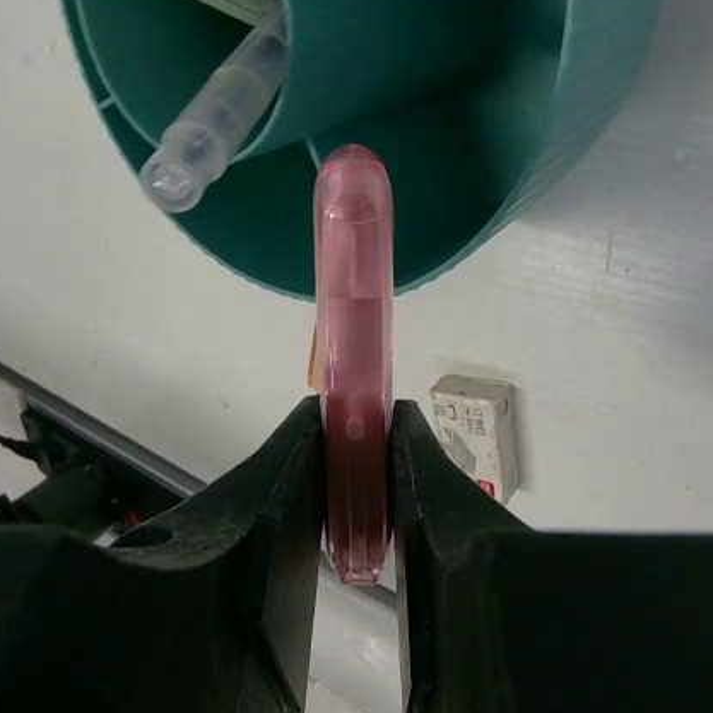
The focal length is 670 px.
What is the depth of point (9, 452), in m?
0.637
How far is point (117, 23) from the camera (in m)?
0.152
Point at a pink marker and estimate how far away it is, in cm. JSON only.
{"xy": [354, 317], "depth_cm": 10.7}
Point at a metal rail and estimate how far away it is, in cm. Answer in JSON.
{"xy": [125, 448], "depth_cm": 49.9}
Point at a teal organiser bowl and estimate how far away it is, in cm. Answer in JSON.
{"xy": [594, 77], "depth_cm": 13.7}
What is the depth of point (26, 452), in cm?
56.9
